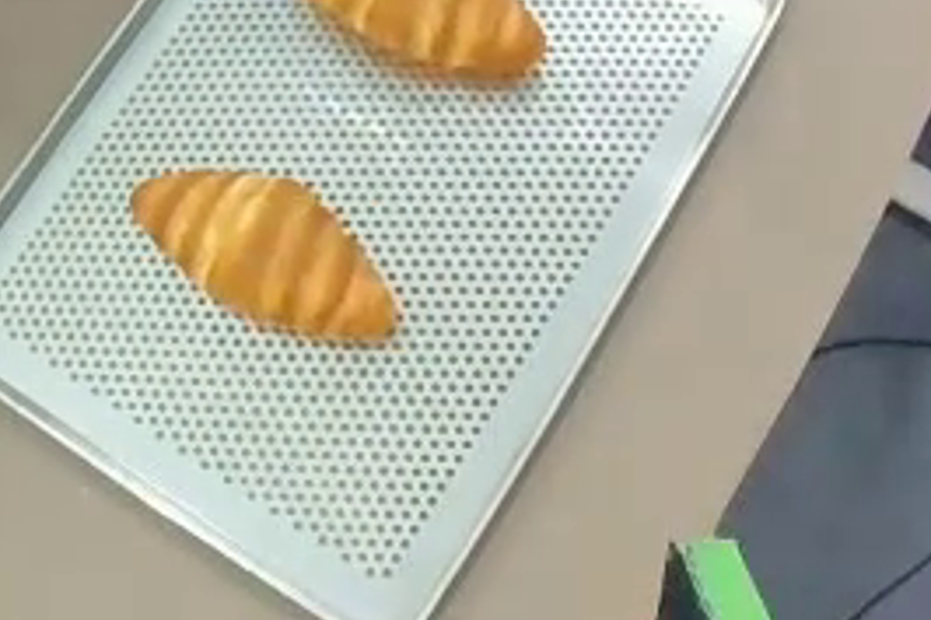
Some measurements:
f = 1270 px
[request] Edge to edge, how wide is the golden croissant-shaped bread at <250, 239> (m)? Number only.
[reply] 0.066
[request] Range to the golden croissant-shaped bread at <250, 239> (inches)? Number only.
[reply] 23.8
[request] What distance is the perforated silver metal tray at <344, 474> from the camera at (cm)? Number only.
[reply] 61.0
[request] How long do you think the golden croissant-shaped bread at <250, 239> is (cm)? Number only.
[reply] 12.4
